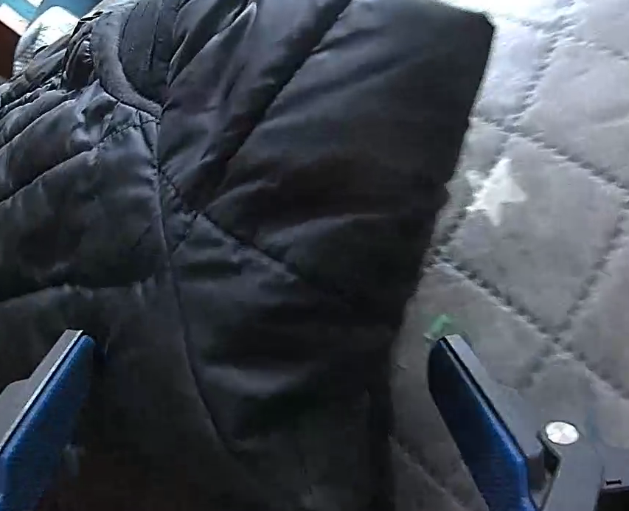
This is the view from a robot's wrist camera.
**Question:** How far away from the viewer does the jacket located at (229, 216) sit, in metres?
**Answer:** Somewhere near 0.099 metres.

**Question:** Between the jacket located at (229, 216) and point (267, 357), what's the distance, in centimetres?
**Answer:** That's roughly 3.2 centimetres.

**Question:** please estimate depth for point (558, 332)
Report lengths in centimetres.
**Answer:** Roughly 10.2 centimetres from the viewpoint.

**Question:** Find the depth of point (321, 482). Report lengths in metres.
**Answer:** The camera is 0.092 metres from point (321, 482).

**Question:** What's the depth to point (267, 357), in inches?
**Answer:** I'd estimate 3.7 inches.

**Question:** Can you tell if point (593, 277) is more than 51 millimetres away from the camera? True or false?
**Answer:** True.

